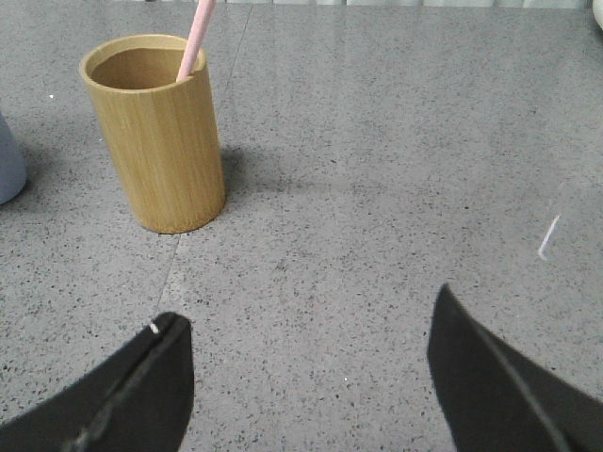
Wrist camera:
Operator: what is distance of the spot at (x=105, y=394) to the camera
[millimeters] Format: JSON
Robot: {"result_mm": 78}
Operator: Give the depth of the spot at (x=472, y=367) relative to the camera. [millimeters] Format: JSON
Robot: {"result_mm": 89}
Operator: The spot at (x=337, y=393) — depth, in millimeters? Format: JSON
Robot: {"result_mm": 287}
